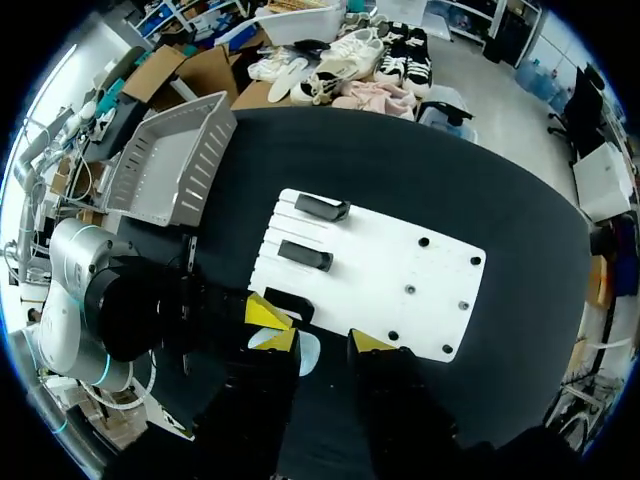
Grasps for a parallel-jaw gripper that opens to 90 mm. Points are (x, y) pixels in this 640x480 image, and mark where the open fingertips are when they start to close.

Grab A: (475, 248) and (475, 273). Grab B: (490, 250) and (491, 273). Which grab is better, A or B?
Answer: A

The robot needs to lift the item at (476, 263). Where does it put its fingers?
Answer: [[475, 248], [475, 273]]

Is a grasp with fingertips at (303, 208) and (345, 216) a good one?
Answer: No

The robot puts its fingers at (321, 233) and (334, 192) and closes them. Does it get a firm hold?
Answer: Yes

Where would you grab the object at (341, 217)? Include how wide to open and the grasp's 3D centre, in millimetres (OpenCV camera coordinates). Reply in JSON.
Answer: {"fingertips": [[318, 227], [329, 196]], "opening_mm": 43, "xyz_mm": [0, -50, 261]}

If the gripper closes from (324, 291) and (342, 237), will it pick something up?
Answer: Yes

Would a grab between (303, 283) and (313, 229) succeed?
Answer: Yes

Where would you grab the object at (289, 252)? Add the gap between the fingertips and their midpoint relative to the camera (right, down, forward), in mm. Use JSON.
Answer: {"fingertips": [[303, 273], [314, 240]], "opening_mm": 42, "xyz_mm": [-19, 7, 259]}

